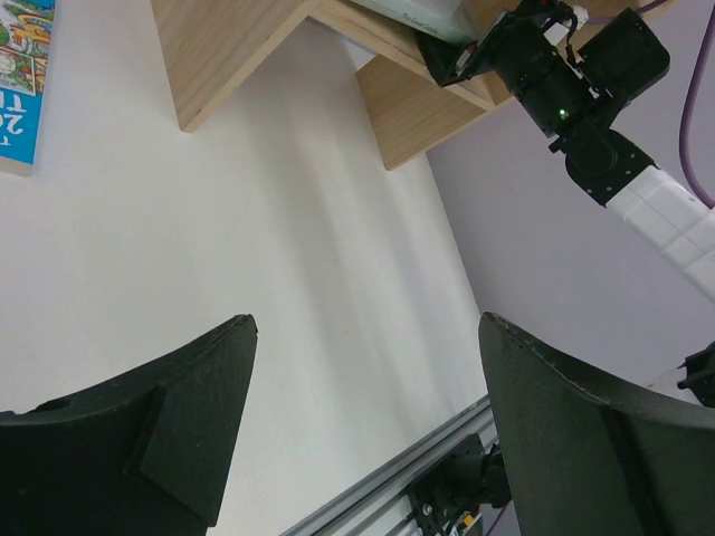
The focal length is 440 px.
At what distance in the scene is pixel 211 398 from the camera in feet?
0.354

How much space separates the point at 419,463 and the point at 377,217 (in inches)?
14.64

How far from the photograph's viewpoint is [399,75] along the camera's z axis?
749mm

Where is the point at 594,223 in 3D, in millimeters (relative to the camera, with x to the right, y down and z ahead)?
(411, -80, 768)

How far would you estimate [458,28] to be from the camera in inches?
18.60

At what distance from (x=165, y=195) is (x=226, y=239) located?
75 millimetres

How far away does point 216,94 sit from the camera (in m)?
0.438

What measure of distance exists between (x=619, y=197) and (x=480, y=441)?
1.493 ft

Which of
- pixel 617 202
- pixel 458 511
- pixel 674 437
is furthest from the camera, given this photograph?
pixel 458 511

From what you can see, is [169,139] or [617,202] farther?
[169,139]

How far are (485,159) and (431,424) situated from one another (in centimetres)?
53.2

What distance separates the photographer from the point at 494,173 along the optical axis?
871 millimetres

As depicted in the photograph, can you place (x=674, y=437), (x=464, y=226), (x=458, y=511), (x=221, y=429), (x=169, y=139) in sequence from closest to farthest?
(x=674, y=437) → (x=221, y=429) → (x=169, y=139) → (x=458, y=511) → (x=464, y=226)

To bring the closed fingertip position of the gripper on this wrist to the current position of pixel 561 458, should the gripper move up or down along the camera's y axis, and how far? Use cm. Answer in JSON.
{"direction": "down", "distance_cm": 1.8}

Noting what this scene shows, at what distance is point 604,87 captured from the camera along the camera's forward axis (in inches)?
15.42

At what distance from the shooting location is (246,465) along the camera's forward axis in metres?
0.412

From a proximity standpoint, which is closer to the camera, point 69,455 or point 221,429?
point 69,455

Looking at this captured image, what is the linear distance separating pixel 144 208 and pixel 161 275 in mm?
68

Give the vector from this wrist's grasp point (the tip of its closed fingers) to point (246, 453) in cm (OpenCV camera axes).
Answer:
(-11.3, 15.8, 26.6)

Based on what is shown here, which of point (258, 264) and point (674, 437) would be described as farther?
point (258, 264)

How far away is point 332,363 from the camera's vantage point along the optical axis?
534 mm

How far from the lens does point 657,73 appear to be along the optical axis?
1.209 feet

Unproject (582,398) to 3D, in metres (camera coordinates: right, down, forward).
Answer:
(0.039, 0.023, 0.077)

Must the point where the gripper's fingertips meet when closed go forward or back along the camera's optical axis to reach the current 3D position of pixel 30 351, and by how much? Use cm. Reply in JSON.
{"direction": "forward", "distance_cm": 16.8}

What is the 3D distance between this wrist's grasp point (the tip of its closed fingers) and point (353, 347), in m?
0.429

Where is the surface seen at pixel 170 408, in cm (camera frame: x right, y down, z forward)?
(-3.8, 2.8, 8.6)

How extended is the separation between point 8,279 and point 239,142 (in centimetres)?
29.4
